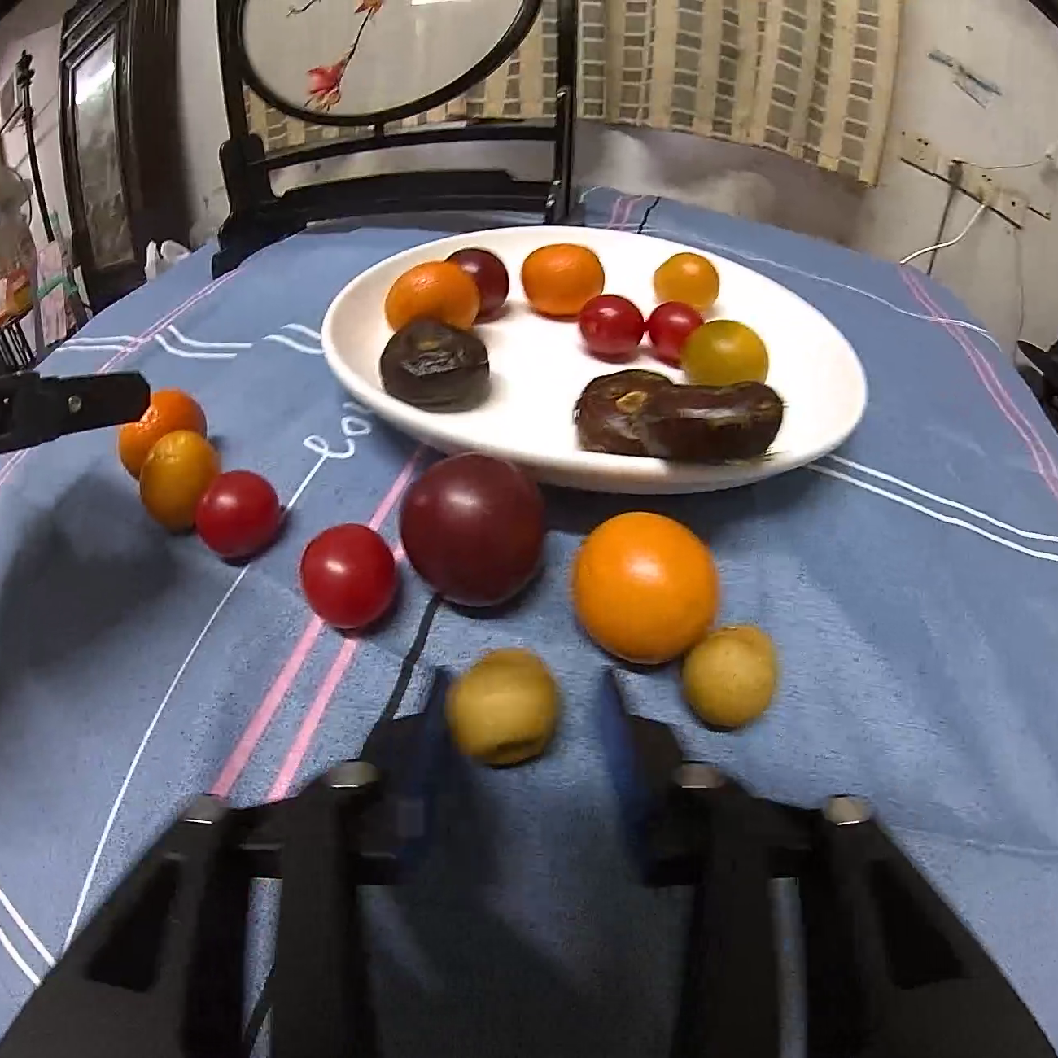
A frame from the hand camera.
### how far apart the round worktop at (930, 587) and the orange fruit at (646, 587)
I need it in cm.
13.1

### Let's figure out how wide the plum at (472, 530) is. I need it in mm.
39

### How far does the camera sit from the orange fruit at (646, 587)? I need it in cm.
11.5

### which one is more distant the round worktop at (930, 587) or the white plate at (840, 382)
white plate

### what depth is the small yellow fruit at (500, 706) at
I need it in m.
0.106

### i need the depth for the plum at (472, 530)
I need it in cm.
12.3

